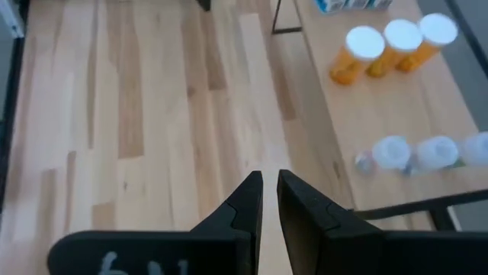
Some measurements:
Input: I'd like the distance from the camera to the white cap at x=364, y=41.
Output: 29.0 centimetres.
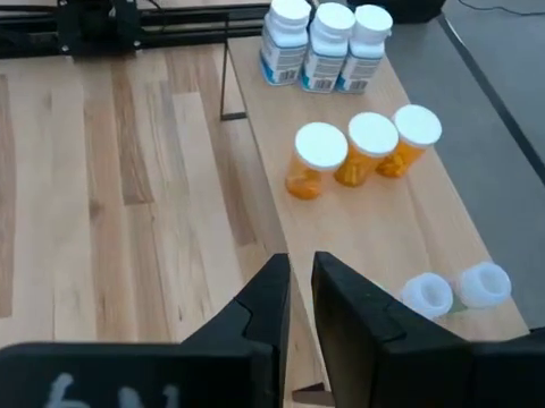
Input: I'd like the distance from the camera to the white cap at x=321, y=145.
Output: 31.1 centimetres.
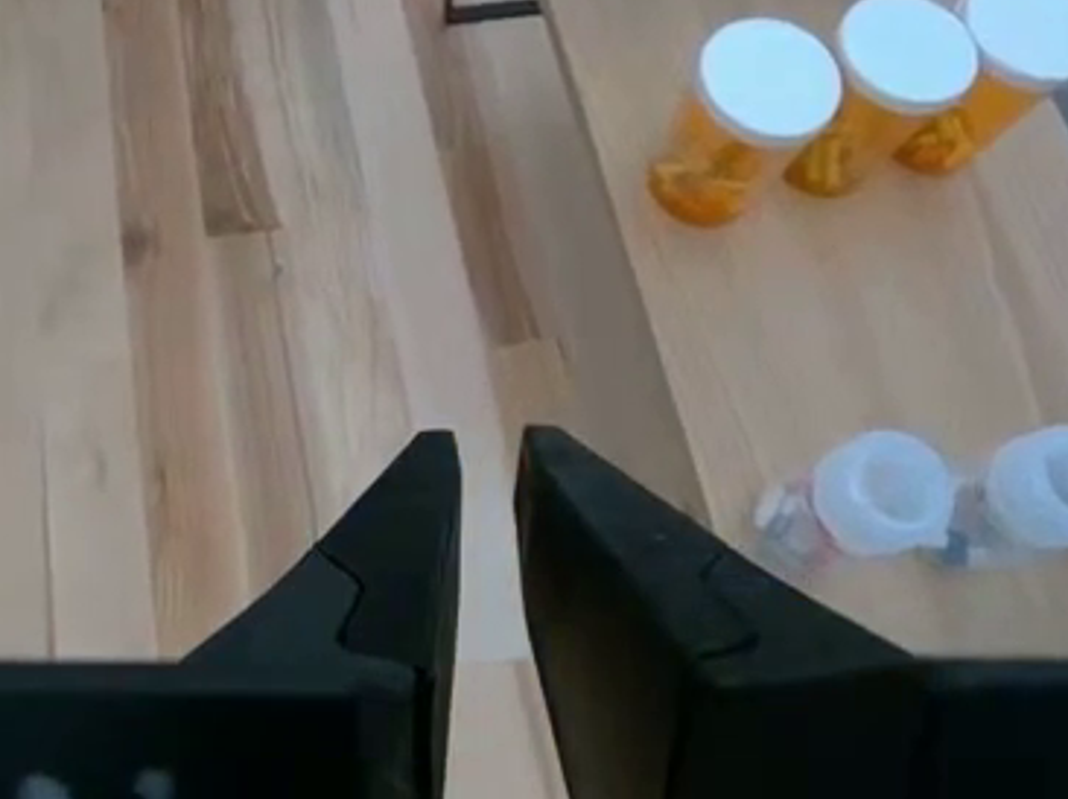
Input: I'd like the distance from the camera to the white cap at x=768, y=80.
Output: 30.0 centimetres.
